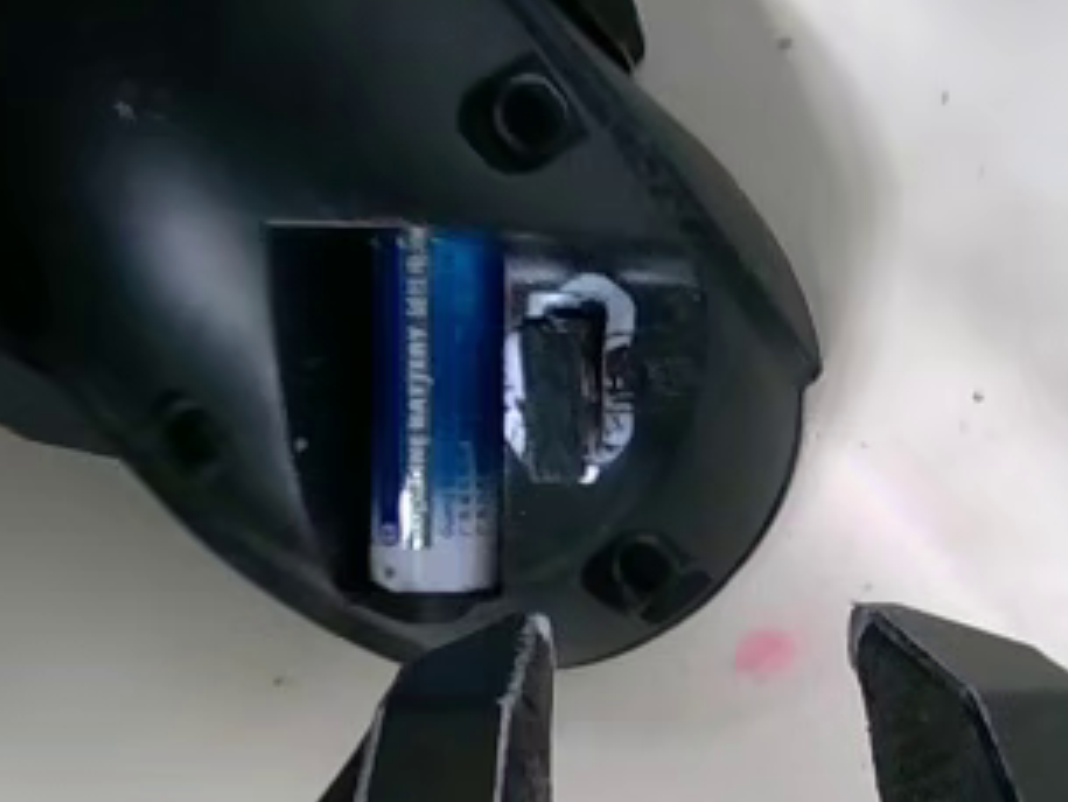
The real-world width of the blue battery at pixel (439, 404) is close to 0.011 metres.
